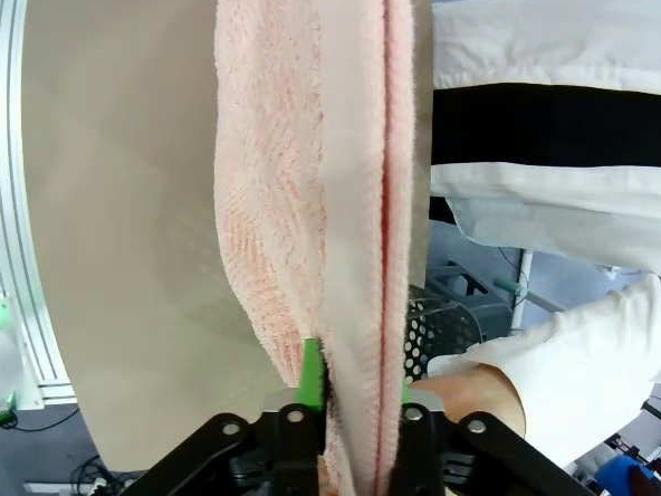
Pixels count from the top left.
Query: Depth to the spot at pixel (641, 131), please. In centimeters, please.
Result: 31.0 centimeters.
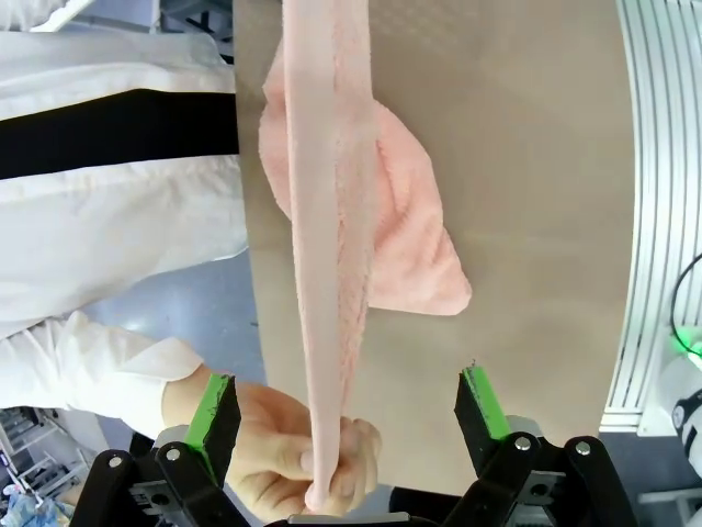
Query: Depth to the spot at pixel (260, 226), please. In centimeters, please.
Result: 64.6 centimeters.
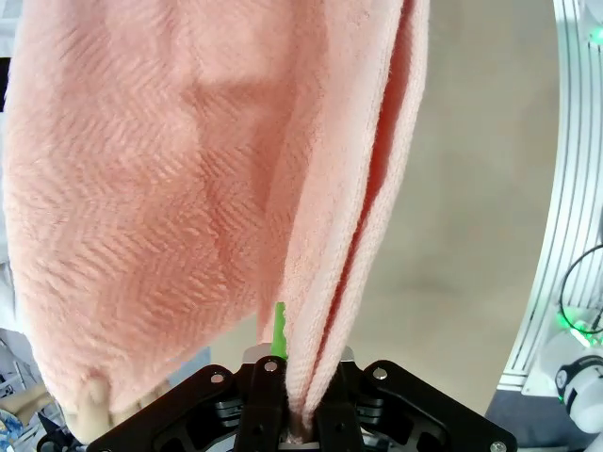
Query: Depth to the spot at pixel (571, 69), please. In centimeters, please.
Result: 49.2 centimeters.
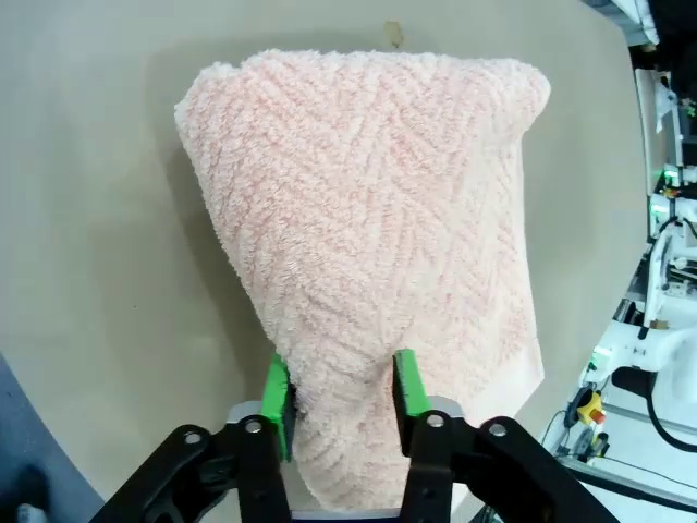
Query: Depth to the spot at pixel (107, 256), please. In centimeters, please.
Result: 14.2 centimeters.
